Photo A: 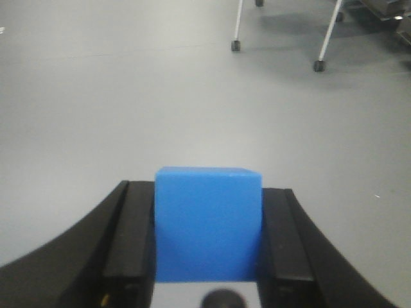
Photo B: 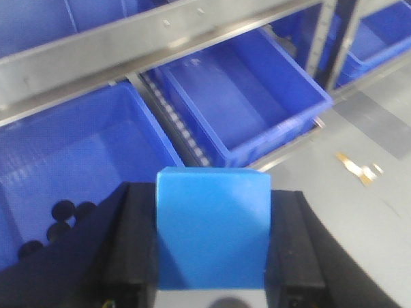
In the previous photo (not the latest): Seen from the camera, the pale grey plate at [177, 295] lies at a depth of 101.4 cm.
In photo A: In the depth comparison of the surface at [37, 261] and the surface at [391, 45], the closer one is the surface at [37, 261].
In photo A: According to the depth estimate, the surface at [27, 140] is 135.7 cm from the camera.
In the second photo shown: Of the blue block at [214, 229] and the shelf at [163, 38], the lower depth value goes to the blue block.
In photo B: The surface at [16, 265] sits 7.8 cm from the camera.
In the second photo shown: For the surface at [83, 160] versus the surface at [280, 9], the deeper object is the surface at [83, 160].
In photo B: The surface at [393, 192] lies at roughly 130.6 cm from the camera.
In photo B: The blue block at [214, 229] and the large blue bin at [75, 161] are 88.7 cm apart.
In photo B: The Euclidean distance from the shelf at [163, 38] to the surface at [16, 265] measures 52.2 cm.
